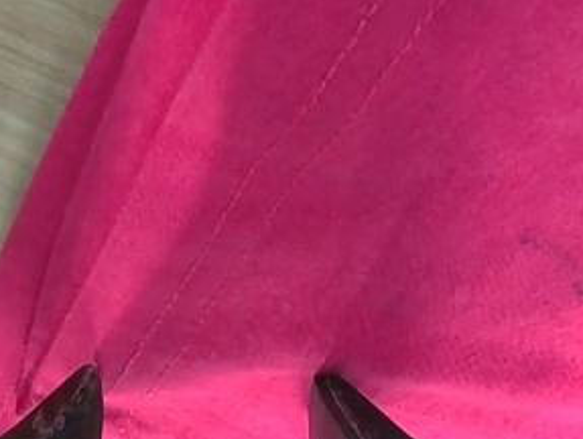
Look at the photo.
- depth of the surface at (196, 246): 5.3 in
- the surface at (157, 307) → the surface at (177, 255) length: 0.5 in
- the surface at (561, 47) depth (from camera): 4.2 in
